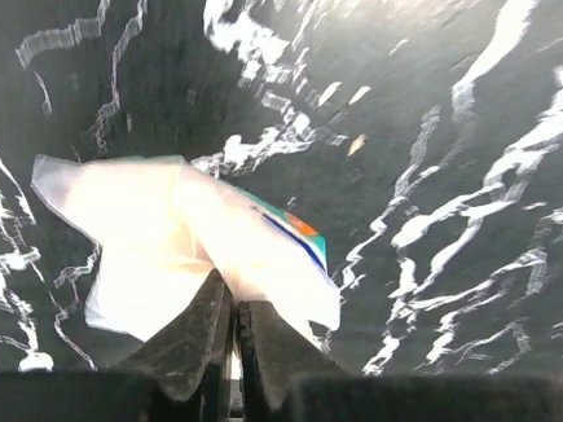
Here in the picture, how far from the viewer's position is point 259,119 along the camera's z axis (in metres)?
0.197

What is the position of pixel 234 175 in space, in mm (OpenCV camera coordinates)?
(-20, -15, 216)

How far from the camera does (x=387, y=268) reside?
270 millimetres

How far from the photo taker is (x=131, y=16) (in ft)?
0.535

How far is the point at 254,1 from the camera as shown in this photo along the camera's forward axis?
16.4cm

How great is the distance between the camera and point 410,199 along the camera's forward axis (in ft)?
0.775

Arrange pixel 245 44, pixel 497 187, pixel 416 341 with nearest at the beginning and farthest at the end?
1. pixel 245 44
2. pixel 497 187
3. pixel 416 341

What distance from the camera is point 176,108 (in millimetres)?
190

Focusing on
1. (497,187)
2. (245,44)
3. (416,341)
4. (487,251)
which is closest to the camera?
(245,44)

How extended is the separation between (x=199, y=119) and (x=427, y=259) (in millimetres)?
142

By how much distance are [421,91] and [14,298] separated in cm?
22.7

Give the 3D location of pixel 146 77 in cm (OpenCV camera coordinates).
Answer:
(-4.8, -4.8, 17.9)

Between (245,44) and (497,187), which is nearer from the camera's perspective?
(245,44)

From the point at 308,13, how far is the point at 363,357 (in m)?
0.236

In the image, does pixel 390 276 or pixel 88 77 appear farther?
pixel 390 276

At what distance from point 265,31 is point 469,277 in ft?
0.593

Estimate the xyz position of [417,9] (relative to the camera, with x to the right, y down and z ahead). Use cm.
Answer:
(4.5, -6.7, 17.2)

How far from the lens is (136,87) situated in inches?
7.15

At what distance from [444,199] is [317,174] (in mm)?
63

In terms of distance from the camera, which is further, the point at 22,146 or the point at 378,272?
the point at 378,272

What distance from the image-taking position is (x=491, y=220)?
9.87 inches

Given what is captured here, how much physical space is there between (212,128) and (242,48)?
0.116 feet

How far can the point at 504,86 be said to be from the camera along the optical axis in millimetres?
197
